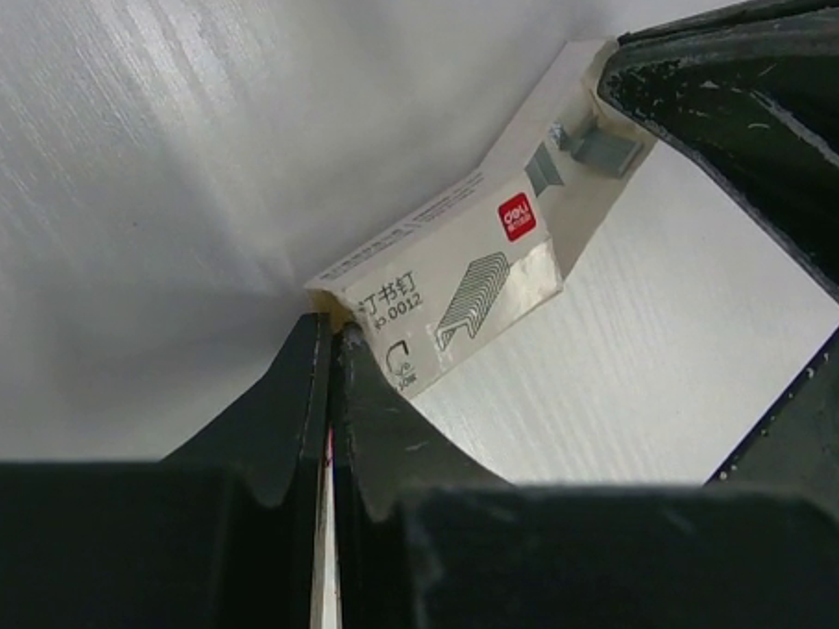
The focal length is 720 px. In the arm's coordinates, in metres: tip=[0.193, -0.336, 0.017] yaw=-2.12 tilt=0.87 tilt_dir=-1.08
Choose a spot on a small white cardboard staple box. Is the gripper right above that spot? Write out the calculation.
Small white cardboard staple box: pixel (488, 250)
Spot straight below the gripper: (319, 336)
Offset right in the image ≈ 0.030 m
Offset up in the image ≈ 0.017 m
Image right, in the arm's axes = (cos(yaw), sin(yaw)) = (cos(-2.12), sin(-2.12)) = (-0.522, -0.853)
Image up, in the arm's axes = (-sin(yaw), cos(yaw)) = (0.853, -0.522)
Move = offset right * image right + offset up * image up = 0.030 * (-0.522, -0.853) + 0.017 * (0.853, -0.522) = (-0.001, -0.034) m
Target = tip + move = (0.193, -0.336) + (-0.001, -0.034) = (0.192, -0.370) m
Distance to move = sqrt((-0.001)^2 + (-0.034)^2) = 0.034 m
Lined up (within 0.02 m)? 0.034 >= 0.02, so no
